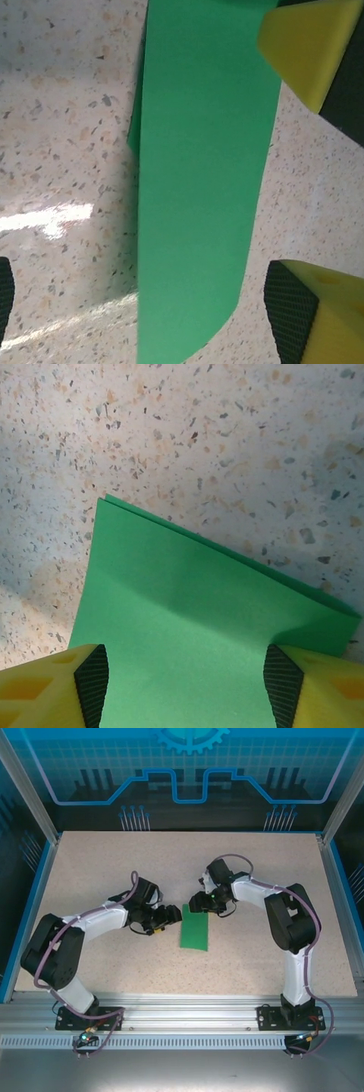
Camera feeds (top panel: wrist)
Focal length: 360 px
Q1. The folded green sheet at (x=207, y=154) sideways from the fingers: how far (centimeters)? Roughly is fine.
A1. 3cm right to line up with the folded green sheet at (x=207, y=154).

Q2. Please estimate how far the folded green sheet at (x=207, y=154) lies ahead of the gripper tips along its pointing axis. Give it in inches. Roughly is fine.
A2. 3in.

